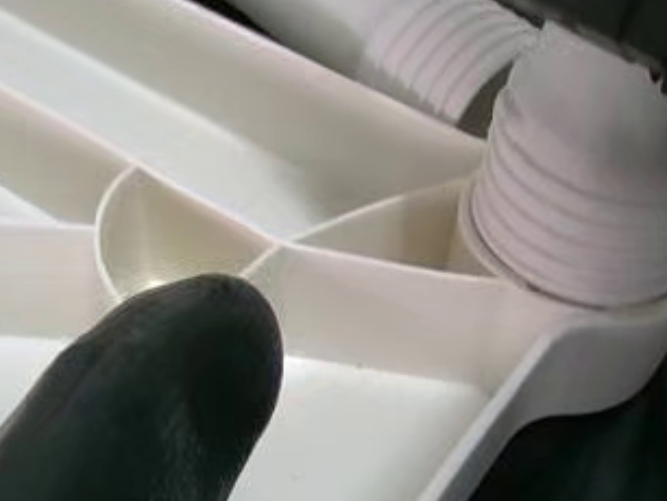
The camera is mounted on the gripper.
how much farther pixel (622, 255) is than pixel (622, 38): 0.06 metres
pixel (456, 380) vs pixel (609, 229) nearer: pixel (609, 229)
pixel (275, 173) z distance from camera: 0.22 metres
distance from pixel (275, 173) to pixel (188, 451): 0.15 metres
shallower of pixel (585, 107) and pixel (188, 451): pixel (188, 451)
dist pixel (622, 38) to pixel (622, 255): 0.07 metres
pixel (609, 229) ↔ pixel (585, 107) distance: 0.03 metres
